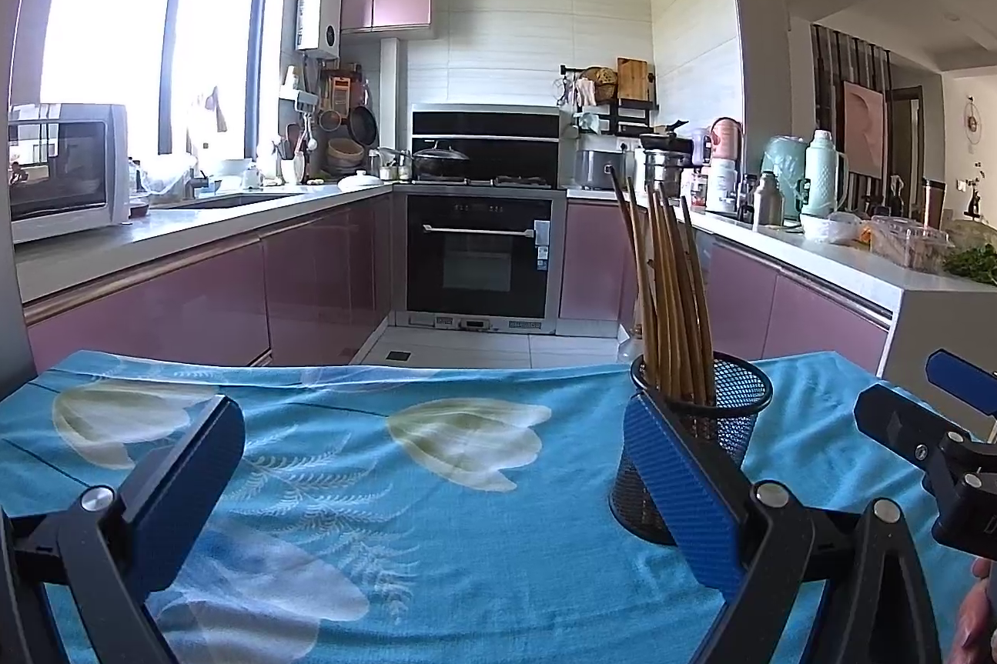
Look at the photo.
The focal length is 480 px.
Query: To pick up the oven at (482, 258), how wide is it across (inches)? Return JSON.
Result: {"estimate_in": 34.8}
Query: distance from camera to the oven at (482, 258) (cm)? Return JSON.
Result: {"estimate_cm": 251.0}
